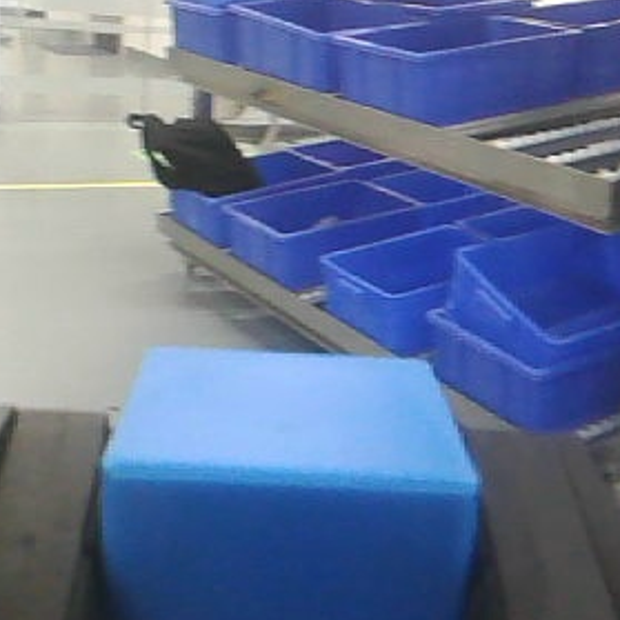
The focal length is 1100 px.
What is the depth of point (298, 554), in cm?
9.7
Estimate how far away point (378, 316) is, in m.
2.444
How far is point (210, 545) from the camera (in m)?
0.097
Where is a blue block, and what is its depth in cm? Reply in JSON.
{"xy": [292, 492], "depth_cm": 9.5}
